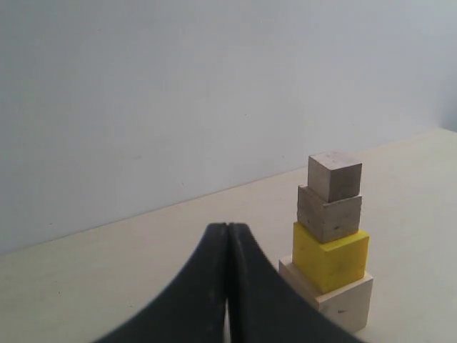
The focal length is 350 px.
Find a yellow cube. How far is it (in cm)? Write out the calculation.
Location: (332, 264)
Edge pixels: (293, 255), (364, 264)
Apparent size = sqrt((364 - 293)^2 + (264 - 255)^2) = 72 px
Physical size: about 8.1 cm
Depth = focal length * physical size / apparent size = 350 * 8.1 / 72 = 39.4 cm
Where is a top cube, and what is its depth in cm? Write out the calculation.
Location: (333, 171)
Edge pixels: (308, 176), (360, 176)
Apparent size = 360 - 308 = 52 px
Physical size: about 5.4 cm
Depth = focal length * physical size / apparent size = 350 * 5.4 / 52 = 36.3 cm
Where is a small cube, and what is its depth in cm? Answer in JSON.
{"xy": [333, 221], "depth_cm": 37.4}
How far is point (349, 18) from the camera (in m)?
0.771
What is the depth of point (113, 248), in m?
0.621
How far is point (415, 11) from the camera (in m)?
0.848
